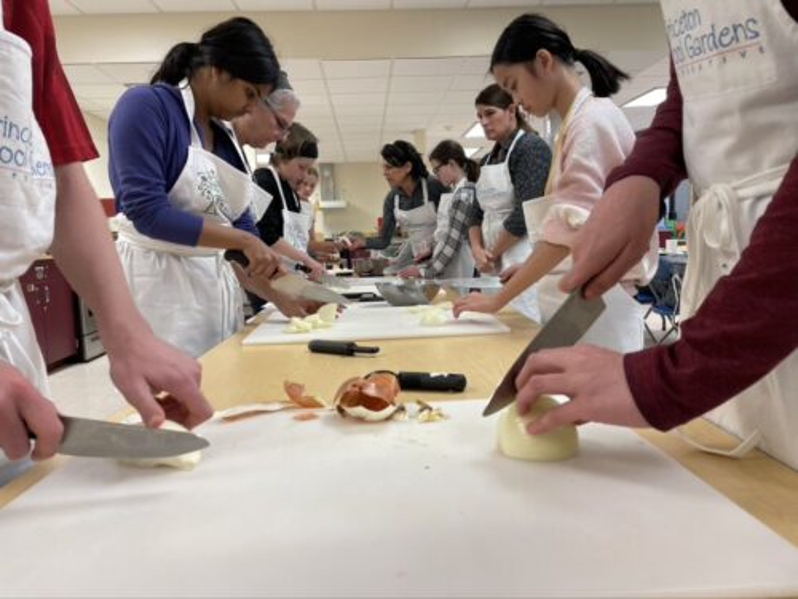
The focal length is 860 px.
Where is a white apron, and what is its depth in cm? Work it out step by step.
Location: (190, 270)
Endpoints: (181, 347), (190, 88)
Span in pixels = sqrt((190 - 181)^2 + (347 - 88)^2) = 259 px
Real span ≈ 67.1 cm
Distance = focal length * real span / span in pixels = 860 * 67.1 / 259 = 222.8 cm
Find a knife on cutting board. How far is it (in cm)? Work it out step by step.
Location: (123, 440)
Endpoints: (29, 433), (208, 444)
Span in pixels = sqrt((208 - 29)^2 + (444 - 433)^2) = 179 px
Real span ≈ 25.1 cm
Distance = focal length * real span / span in pixels = 860 * 25.1 / 179 = 120.6 cm
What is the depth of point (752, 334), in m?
1.05
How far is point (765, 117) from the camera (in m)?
1.21
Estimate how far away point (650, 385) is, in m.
1.09
